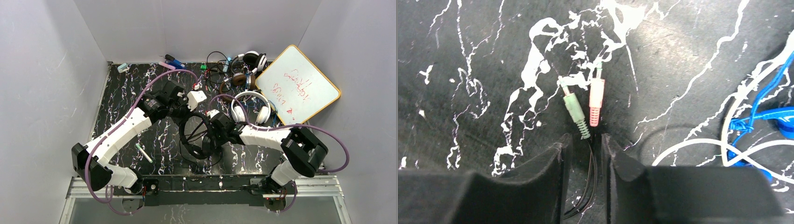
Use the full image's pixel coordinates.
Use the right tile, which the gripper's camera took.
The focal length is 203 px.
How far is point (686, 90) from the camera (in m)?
0.135
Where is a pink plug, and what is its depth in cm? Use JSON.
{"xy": [595, 105], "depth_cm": 14.0}
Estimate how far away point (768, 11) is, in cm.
11.6
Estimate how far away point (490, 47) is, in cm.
14.0
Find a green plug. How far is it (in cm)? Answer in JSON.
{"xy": [575, 114], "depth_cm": 14.4}
